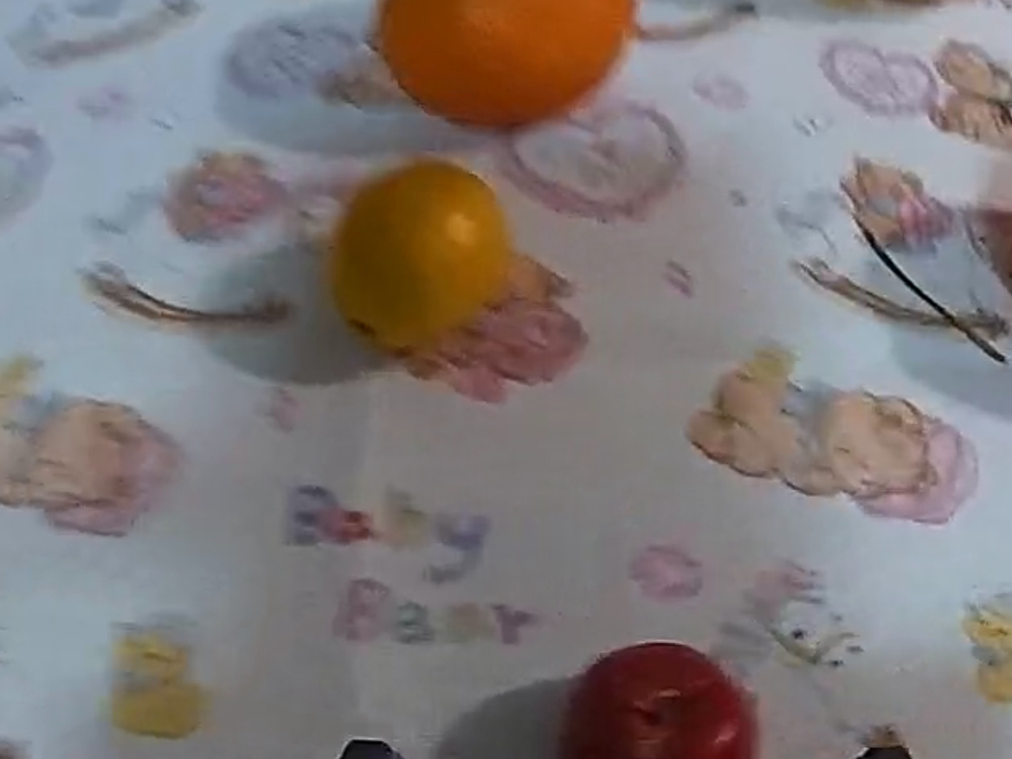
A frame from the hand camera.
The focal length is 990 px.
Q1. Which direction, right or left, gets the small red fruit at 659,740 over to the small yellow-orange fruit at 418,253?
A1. left

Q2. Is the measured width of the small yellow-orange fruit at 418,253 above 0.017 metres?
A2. yes

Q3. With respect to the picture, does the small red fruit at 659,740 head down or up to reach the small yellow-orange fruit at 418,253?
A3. up

